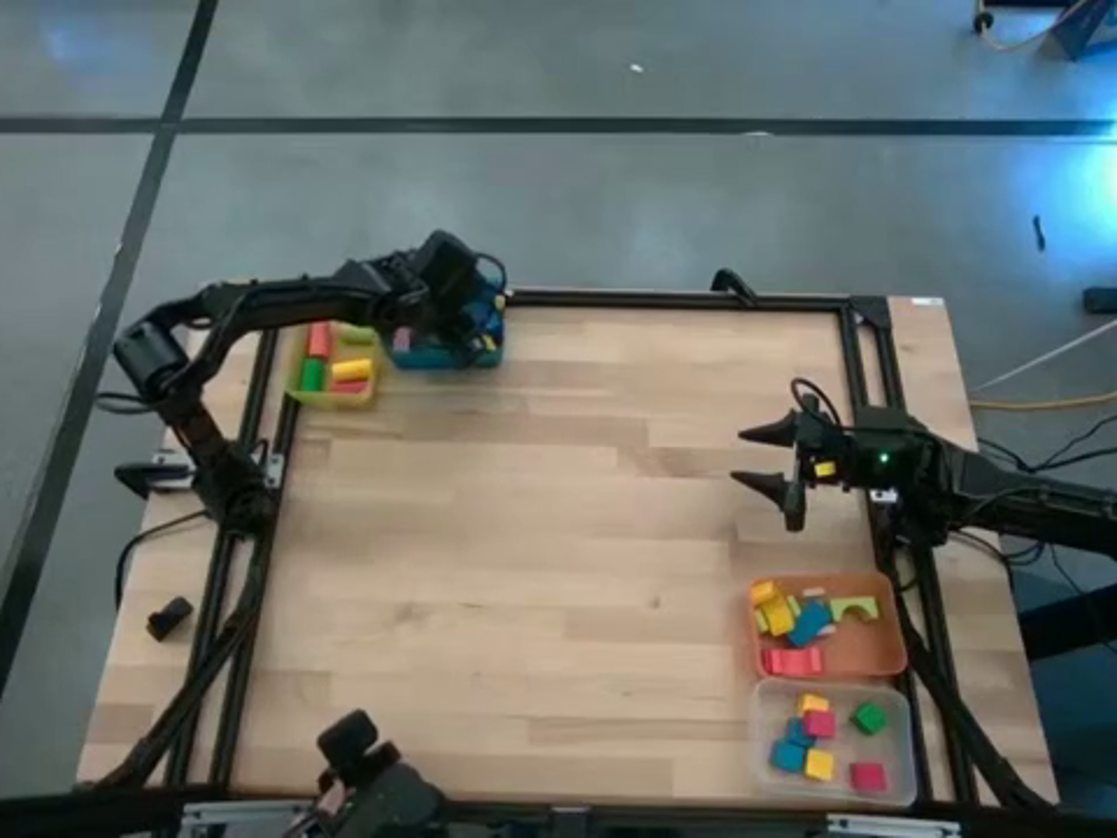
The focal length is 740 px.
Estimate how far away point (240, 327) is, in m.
0.728
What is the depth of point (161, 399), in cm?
70.1
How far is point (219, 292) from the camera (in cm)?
72.5
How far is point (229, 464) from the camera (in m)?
0.892
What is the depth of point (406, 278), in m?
0.893
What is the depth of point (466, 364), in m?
1.023
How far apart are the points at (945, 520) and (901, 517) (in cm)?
5.6
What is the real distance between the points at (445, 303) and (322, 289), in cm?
20.2
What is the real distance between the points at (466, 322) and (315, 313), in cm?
26.9
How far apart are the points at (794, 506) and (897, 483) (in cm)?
12.5
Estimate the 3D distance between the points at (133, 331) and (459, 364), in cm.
41.6
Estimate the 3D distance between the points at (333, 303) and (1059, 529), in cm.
87.0
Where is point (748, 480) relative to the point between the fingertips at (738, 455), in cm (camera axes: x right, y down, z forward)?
0.5, 3.2, -3.1
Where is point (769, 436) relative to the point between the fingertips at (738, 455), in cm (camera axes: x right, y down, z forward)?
4.1, -2.5, 0.1
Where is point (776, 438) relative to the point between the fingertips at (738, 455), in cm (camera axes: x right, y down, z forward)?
5.1, -2.2, 0.3
